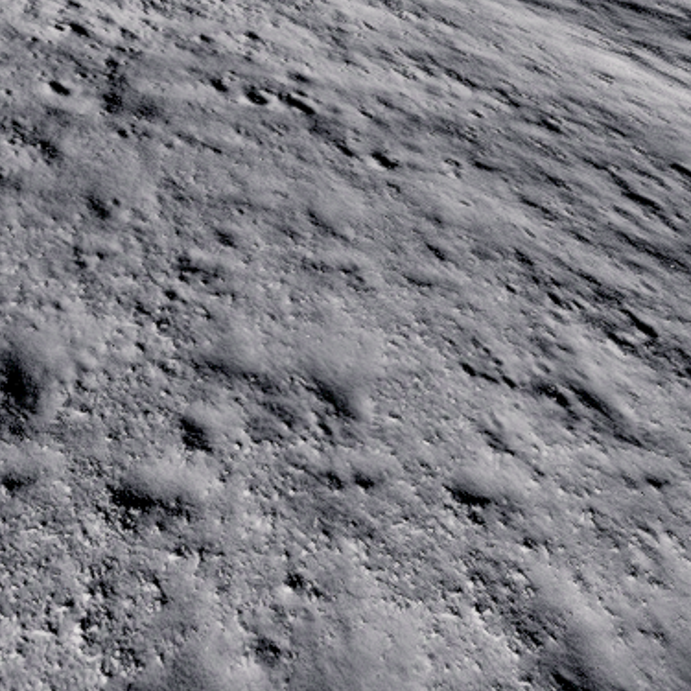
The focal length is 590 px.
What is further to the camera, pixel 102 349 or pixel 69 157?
pixel 69 157

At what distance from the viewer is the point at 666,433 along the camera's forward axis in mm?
9021

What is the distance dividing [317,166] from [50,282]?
6.02 metres

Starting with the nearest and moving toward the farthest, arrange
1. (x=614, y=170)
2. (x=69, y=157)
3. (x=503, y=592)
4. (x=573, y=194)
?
(x=503, y=592), (x=69, y=157), (x=573, y=194), (x=614, y=170)

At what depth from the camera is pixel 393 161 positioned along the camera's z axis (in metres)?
13.4

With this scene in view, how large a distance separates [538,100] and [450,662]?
52.2ft

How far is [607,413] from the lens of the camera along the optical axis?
30.0ft

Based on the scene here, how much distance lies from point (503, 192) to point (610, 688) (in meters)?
9.67

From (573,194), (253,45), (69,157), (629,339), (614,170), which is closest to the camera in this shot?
(629,339)

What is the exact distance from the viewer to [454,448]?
27.4 ft

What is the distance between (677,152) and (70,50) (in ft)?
55.8

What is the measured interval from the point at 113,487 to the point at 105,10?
16.1 metres

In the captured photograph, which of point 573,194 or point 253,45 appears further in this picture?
point 253,45

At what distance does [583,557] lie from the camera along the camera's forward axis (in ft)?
24.8

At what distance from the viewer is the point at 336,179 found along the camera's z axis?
12.5m

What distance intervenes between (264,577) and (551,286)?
7308 mm

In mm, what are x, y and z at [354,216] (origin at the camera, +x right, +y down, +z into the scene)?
(202, -2662, 11688)

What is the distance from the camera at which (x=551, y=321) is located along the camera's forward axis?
34.0 ft

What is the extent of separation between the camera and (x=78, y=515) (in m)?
7.12

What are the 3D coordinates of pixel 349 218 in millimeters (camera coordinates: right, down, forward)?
(90, -2608, 11622)

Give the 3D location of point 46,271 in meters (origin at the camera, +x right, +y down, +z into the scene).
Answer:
(-4.73, -1.24, 9.54)

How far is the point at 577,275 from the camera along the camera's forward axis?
11389 mm

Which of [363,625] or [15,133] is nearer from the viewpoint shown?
[363,625]
